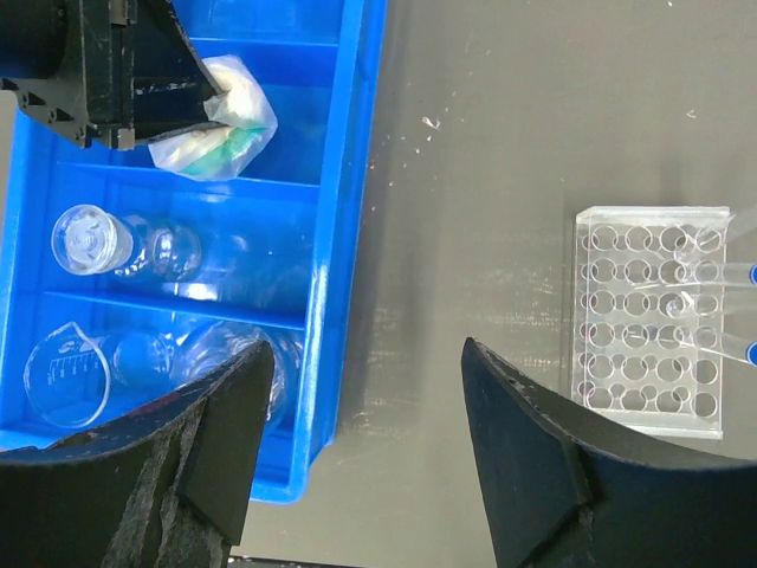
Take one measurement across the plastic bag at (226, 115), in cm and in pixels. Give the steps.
Actual span ≈ 6.6 cm
Edges: (187, 176), (252, 77)
Apparent span = √((252 − 187)² + (176 − 77)²) = 118 px
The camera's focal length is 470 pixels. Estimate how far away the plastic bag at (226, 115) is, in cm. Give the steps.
Distance from the camera = focal length × actual span / apparent span = 470 × 6.6 / 118 = 26.3 cm
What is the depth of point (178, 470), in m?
0.077
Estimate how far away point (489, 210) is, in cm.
31.2
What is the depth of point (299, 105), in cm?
32.7
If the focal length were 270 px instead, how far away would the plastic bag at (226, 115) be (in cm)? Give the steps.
Distance from the camera = focal length × actual span / apparent span = 270 × 6.6 / 118 = 15.1 cm
